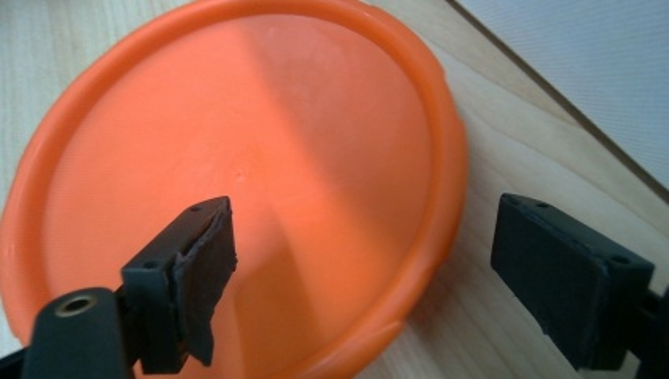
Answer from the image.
[request] Say the depth of the spot at pixel [276, 84]. (in centimetres) Answer in JSON.
[reply] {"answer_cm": 12.2}
[request] How far is the spot at pixel [546, 59] away from the spot at pixel [513, 78] (centimetres)? Answer in JSON.
[reply] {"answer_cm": 1.3}
[request] Can you tell how far the spot at pixel [253, 45] is from the camera (centimetres)? Answer in JSON.
[reply] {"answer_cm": 13.5}
[request] Quick one: depth of the spot at pixel [546, 59] (centimetres)? Answer in JSON.
[reply] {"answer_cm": 11.2}
[request] Tell which is farther away: the spot at pixel [513, 78] or the spot at pixel [223, 348]. Answer in JSON.
[reply] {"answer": "spot at pixel [513, 78]"}
